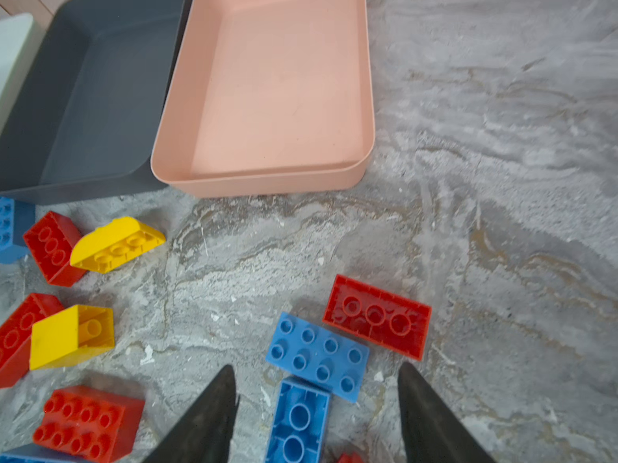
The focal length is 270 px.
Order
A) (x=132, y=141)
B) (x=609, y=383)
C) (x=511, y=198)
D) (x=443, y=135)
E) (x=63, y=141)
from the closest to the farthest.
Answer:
(x=609, y=383) < (x=511, y=198) < (x=443, y=135) < (x=132, y=141) < (x=63, y=141)

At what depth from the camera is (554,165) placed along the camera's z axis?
200mm

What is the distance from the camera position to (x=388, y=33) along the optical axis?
0.28 metres

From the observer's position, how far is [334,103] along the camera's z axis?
25.6 cm

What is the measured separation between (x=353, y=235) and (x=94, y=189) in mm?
240

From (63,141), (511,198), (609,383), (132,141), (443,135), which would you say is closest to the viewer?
(609,383)

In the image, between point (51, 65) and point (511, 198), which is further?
point (51, 65)

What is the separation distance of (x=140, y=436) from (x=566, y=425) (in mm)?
280

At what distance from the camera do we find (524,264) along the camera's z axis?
0.18 metres

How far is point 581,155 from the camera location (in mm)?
198

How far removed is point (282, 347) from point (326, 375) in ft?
0.11

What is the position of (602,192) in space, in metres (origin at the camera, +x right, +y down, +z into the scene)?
(0.216, -0.027, 0.187)

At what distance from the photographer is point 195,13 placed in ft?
0.93

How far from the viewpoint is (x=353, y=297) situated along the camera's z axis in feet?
0.59

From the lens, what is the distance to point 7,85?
12.07 inches

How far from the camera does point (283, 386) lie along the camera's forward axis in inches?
6.77

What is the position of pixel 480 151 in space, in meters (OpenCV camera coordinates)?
(0.143, -0.063, 0.215)

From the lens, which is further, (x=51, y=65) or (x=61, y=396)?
(x=51, y=65)

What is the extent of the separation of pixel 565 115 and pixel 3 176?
0.53m

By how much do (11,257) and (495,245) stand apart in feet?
1.44

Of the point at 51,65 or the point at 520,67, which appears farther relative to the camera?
the point at 51,65

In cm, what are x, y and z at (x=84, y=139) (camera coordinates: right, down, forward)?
(-25.7, -9.9, 30.9)

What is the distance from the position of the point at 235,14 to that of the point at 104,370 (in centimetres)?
38.5
